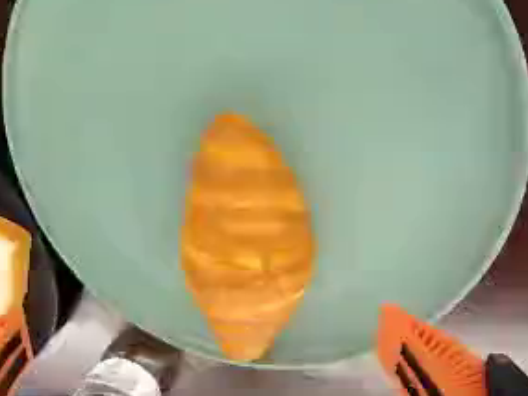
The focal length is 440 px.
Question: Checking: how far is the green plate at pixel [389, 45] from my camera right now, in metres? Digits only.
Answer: 0.176

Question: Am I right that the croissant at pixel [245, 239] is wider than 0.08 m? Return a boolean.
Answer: false

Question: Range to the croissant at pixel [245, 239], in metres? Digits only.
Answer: 0.202

